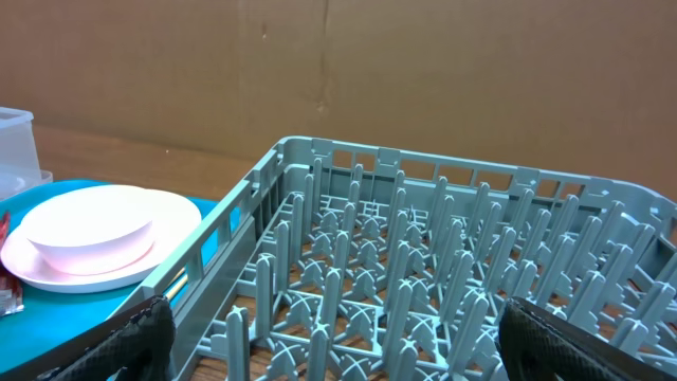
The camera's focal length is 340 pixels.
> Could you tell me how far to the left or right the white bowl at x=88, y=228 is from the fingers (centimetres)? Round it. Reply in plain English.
The left/right displacement of the white bowl at x=88, y=228 relative to the tool tip is 24 centimetres to the left.
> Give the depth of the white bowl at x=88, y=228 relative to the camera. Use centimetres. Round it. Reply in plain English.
In this image, the depth of the white bowl at x=88, y=228 is roughly 33 centimetres.
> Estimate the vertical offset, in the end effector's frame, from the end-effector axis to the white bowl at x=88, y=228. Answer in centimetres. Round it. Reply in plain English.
The gripper's vertical error to the white bowl at x=88, y=228, expressed in its own frame, is 10 centimetres down.
